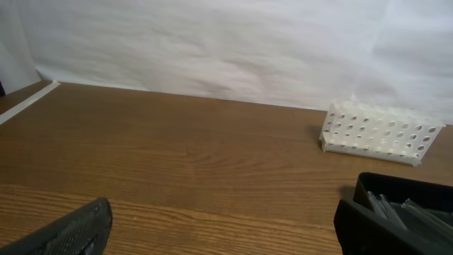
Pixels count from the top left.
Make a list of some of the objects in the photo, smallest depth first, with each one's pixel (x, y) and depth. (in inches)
- clear plastic tube: [427, 226], 12.2 in
- clear plastic tube: [391, 214], 12.4 in
- clear plastic tube: [377, 207], 12.6 in
- white perforated rack: [403, 135], 17.2 in

